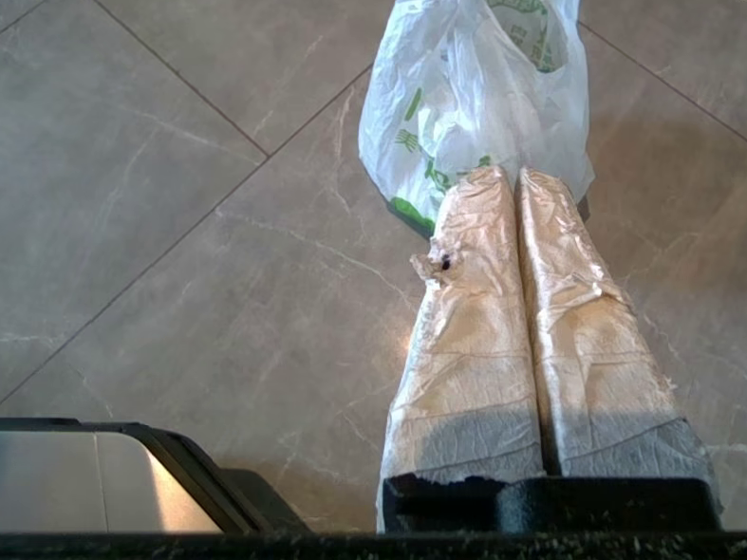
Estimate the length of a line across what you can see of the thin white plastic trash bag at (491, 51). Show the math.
True size ≈ 17.5 cm
Edges: (376, 58), (582, 46)
Apparent size = √((582 − 376)² + (58 − 46)²) = 206 px
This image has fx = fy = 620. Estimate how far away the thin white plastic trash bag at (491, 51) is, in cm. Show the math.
Depth = focal length × true size / apparent size = 620 × 17.5 / 206 = 52.7 cm
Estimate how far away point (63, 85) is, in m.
0.808
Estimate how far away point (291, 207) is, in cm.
74.5
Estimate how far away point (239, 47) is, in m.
0.826
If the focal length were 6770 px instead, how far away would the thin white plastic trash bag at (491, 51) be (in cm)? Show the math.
Depth = focal length × true size / apparent size = 6770 × 17.5 / 206 = 575.1 cm
